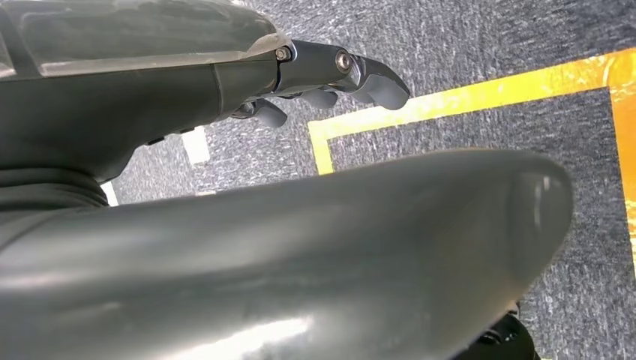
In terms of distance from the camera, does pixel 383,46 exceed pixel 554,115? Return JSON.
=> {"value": true}
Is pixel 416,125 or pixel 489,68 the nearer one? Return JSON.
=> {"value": "pixel 489,68"}
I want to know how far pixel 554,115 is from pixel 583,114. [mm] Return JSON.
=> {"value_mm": 36}
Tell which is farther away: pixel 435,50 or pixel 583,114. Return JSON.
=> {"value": "pixel 435,50"}
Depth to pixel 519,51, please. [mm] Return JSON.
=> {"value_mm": 512}
